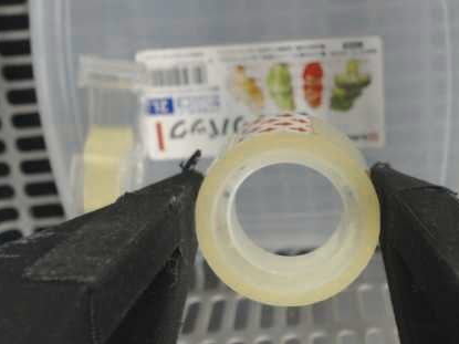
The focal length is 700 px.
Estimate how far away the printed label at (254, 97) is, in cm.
33.5
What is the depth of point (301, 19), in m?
0.330
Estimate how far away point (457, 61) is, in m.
0.332
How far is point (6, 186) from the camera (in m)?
0.363
